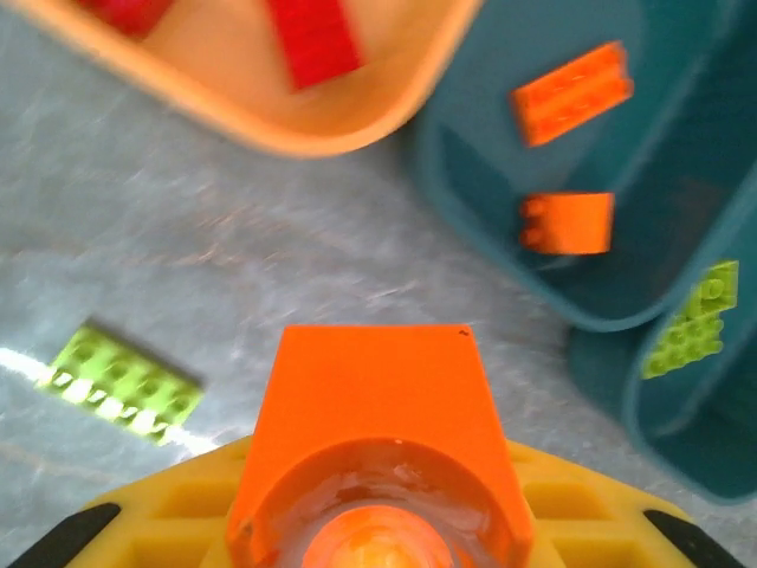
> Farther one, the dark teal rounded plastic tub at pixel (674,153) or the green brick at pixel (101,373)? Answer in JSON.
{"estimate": "dark teal rounded plastic tub"}
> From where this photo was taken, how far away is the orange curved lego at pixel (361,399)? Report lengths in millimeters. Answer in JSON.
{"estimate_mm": 65}
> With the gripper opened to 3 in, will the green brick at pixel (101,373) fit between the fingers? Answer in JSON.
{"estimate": true}
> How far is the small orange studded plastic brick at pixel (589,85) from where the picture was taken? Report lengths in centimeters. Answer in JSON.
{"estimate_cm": 24.8}
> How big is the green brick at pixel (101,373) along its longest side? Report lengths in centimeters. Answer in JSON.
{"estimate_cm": 6.3}
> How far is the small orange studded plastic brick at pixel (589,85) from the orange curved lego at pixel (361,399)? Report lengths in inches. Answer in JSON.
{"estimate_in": 9.9}
